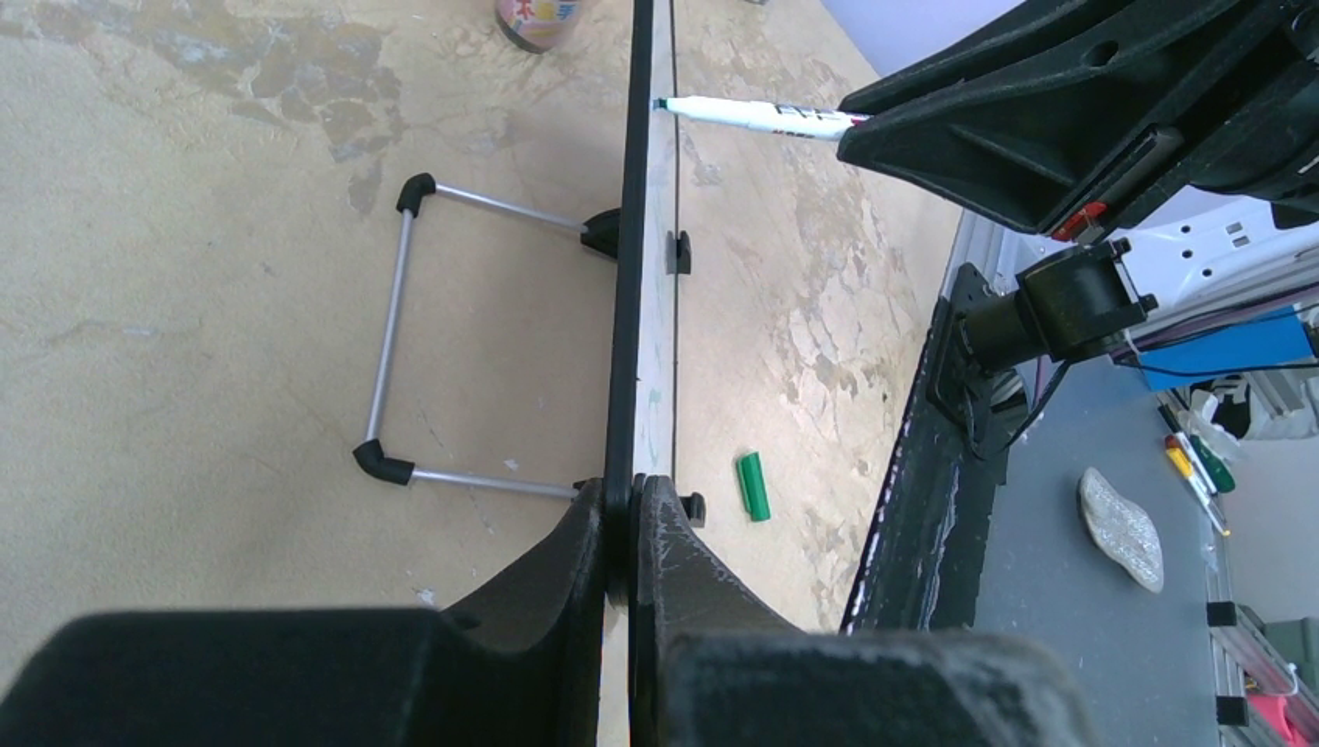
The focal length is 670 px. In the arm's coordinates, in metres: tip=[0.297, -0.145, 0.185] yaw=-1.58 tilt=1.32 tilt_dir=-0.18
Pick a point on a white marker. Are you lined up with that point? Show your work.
White marker: pixel (758, 115)
Spot straight below the gripper: (417, 587)
Error right in the image ≈ 0.045 m
Error up in the image ≈ 0.140 m
Image right, in the arm's axes = (cos(yaw), sin(yaw)) = (cos(-1.58), sin(-1.58)) = (-0.009, -1.000)
Image up, in the arm's axes = (-sin(yaw), cos(yaw)) = (1.000, -0.009)
Move = error right * image right + error up * image up = 0.045 * (-0.009, -1.000) + 0.140 * (1.000, -0.009) = (0.140, -0.046) m
Goal = tip + move = (0.297, -0.145) + (0.140, -0.046) = (0.437, -0.191) m
Length of the move = sqrt(0.140^2 + (-0.046)^2) = 0.147 m
Lined up (within 0.02 m)? 0.147 >= 0.02, so no
